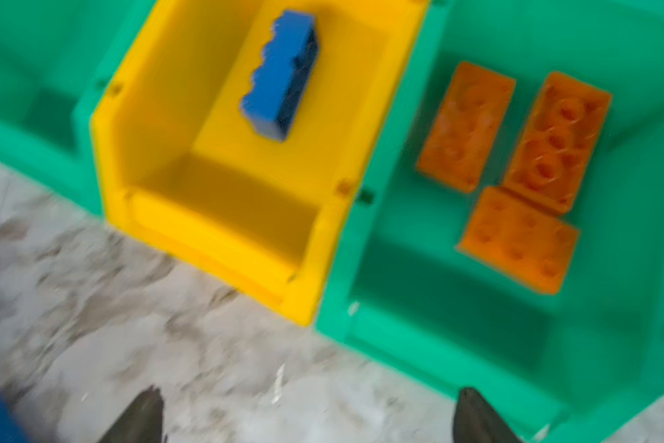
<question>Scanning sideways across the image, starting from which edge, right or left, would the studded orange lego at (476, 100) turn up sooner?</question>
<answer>Right</answer>
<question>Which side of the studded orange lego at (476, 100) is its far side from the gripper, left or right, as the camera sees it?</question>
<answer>Right</answer>
